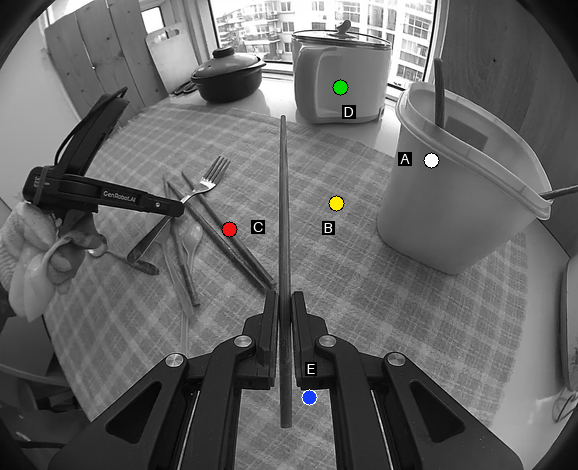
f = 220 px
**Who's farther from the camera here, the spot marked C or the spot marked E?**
the spot marked C

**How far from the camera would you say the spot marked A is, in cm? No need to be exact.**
11cm

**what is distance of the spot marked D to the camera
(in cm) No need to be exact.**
27cm

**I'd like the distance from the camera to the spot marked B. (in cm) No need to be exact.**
24cm

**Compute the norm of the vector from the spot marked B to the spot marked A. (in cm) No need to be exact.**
14cm

